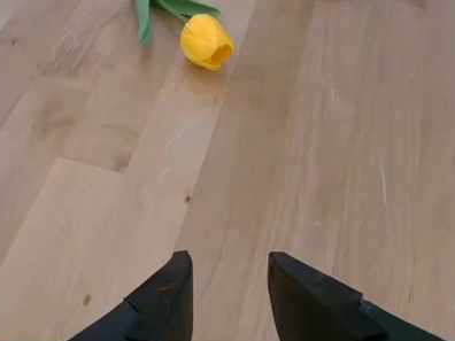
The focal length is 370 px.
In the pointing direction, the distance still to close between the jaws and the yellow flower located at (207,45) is 17.8 centimetres.
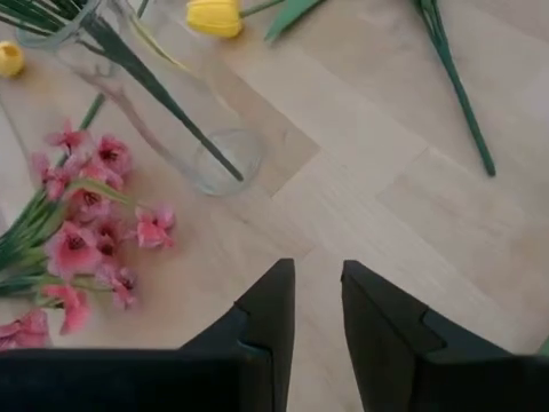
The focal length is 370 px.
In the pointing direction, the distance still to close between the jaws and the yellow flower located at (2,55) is 31.1 centimetres.
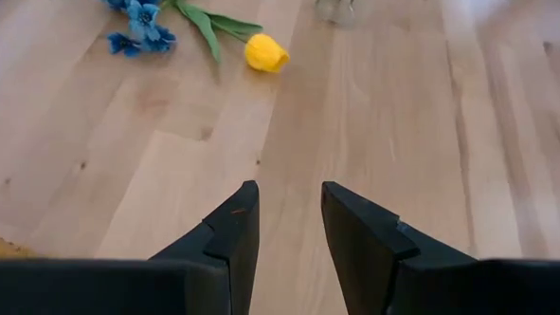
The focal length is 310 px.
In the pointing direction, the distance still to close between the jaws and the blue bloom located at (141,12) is 20.2 centimetres.
